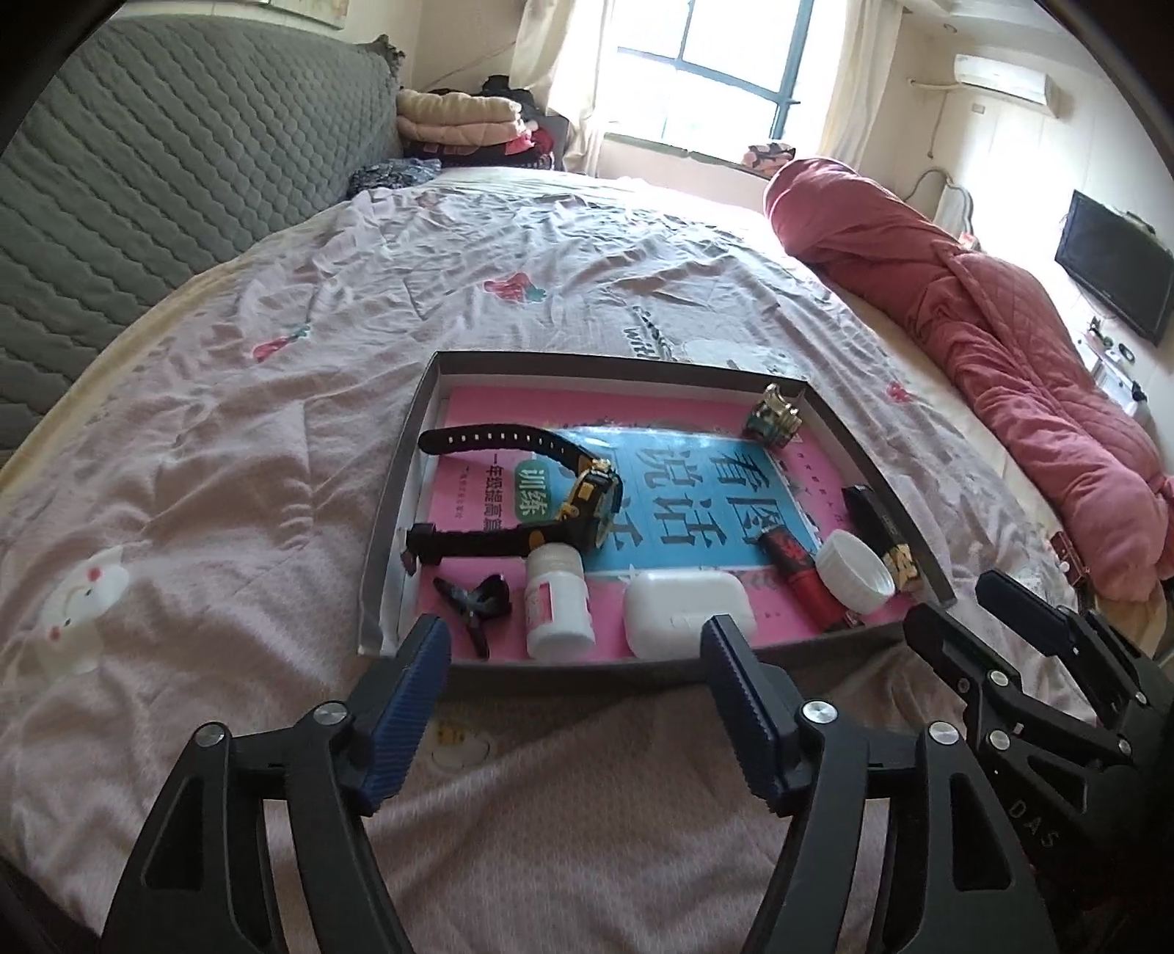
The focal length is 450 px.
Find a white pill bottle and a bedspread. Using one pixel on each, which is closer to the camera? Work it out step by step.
White pill bottle: at (557, 598), depth ~ 17.6 cm
Bedspread: at (307, 381), depth ~ 29.2 cm
Depths: 17.6 < 29.2
Closer to the camera: white pill bottle
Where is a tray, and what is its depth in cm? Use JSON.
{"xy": [382, 558], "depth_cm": 18.4}
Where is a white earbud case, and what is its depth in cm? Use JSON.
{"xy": [689, 613], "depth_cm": 18.4}
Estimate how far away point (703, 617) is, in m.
0.18
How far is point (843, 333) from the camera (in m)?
0.54
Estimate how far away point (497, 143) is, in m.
1.33
